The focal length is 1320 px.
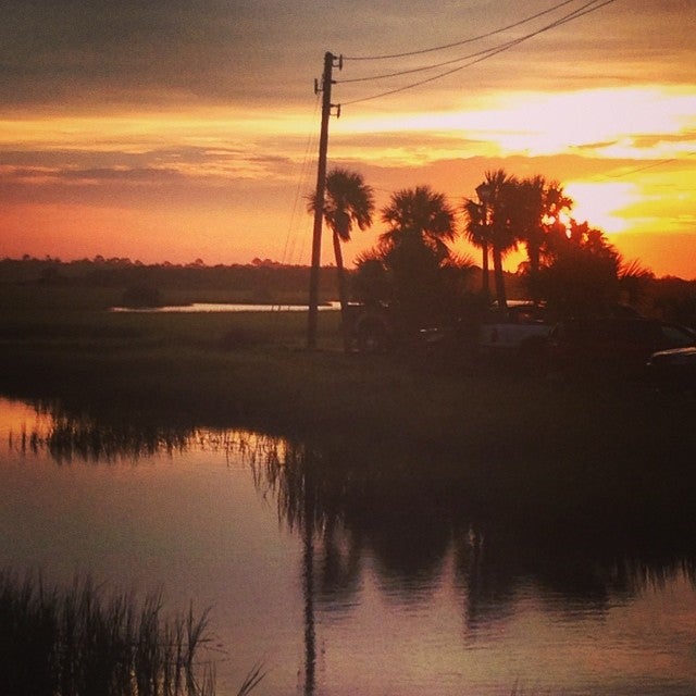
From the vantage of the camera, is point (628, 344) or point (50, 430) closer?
point (50, 430)

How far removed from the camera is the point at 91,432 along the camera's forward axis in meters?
25.8

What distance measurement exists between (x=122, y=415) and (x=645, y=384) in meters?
12.6

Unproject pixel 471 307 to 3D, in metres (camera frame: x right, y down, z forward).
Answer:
(4.74, -1.57, 50.56)

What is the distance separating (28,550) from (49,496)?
4180 millimetres

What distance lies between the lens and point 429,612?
11789 millimetres

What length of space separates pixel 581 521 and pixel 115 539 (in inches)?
221

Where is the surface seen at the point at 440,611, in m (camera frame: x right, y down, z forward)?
(0.84, 2.37, 11.83)

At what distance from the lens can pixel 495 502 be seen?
1752cm

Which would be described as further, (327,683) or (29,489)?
(29,489)

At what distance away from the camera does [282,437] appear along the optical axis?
25891 millimetres

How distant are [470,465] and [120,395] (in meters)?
16.1

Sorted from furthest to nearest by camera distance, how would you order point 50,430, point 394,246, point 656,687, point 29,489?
1. point 394,246
2. point 50,430
3. point 29,489
4. point 656,687

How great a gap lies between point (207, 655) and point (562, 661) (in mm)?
2774

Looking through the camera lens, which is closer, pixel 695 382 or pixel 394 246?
pixel 695 382

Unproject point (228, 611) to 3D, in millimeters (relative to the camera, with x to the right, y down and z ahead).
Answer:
(-1059, 2346, 11711)

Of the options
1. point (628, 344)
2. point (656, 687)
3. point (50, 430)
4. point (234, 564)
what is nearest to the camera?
point (656, 687)

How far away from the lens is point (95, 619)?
1002 centimetres

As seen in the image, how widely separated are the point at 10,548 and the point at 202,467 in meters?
7.37

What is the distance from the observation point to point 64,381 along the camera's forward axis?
40094mm

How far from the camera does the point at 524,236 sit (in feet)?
210

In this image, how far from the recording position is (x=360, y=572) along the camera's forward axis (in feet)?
44.1

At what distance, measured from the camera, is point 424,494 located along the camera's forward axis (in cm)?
1836
